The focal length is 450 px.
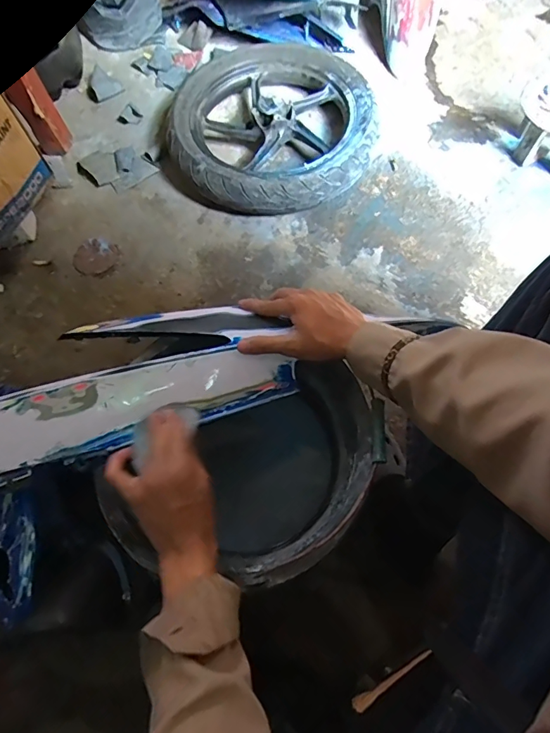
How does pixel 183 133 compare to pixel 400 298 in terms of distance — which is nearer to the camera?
pixel 400 298

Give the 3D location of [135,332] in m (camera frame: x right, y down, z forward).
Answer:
(-0.176, -0.043, 0.566)

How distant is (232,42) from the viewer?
1.216 metres

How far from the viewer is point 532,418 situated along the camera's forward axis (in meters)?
0.343

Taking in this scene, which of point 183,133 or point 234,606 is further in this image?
point 183,133

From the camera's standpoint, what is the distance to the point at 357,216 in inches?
38.88

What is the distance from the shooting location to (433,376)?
1.310ft

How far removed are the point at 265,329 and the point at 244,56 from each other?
3.027 feet

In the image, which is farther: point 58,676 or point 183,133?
point 183,133

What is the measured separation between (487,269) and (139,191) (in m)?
0.799

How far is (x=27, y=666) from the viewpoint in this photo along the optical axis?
65.5 centimetres

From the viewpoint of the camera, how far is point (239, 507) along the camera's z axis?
0.782 metres

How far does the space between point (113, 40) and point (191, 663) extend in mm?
1532

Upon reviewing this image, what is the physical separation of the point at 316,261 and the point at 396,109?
19.50 inches

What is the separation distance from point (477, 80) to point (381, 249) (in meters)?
0.585

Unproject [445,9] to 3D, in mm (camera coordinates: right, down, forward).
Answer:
(479, -1008, 1263)

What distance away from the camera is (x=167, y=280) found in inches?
36.77

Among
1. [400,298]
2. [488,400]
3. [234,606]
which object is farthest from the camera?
[400,298]

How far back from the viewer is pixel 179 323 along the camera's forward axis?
0.573m

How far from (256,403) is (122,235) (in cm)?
66.9

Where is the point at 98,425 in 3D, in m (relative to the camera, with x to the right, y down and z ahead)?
(-0.204, 0.068, 0.518)

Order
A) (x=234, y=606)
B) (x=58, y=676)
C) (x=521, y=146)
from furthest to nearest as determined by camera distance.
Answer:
(x=521, y=146), (x=58, y=676), (x=234, y=606)

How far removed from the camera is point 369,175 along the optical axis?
1.043 metres
